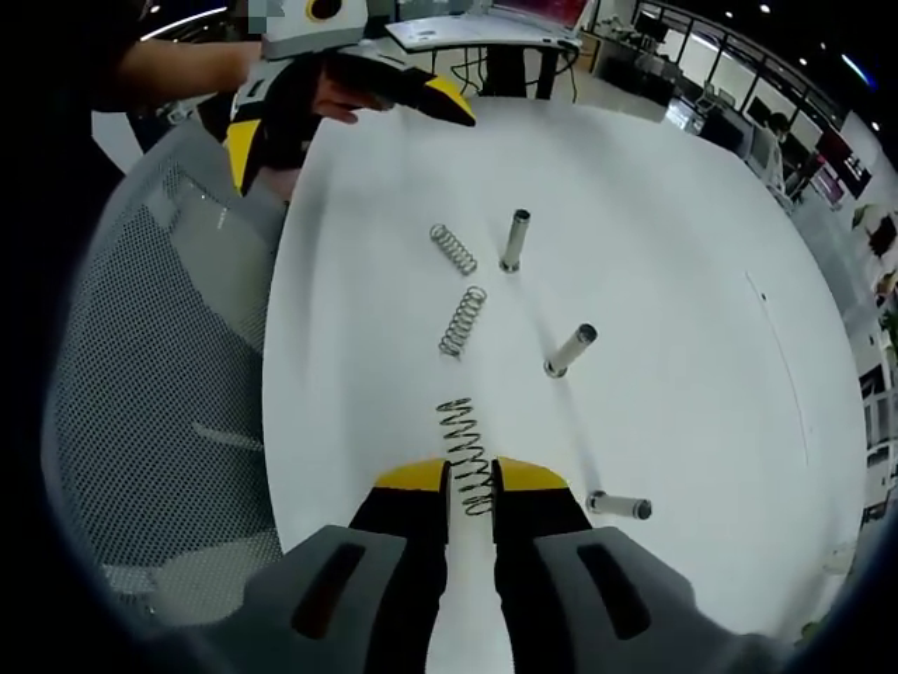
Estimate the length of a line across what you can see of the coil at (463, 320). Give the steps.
True size ≈ 5.5 cm
Edge pixels: (447, 354), (480, 288)
Apparent size = √((480 − 447)² + (354 − 288)²) = 74 px
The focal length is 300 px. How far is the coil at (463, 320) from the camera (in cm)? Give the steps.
Distance = focal length × true size ÷ apparent size = 300 × 5.5 ÷ 74 = 22.3 cm
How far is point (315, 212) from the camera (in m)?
0.268
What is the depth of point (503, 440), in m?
0.180
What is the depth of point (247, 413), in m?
0.188
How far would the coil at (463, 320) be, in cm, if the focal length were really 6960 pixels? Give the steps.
Distance = focal length × true size ÷ apparent size = 6960 × 5.5 ÷ 74 = 517.3 cm
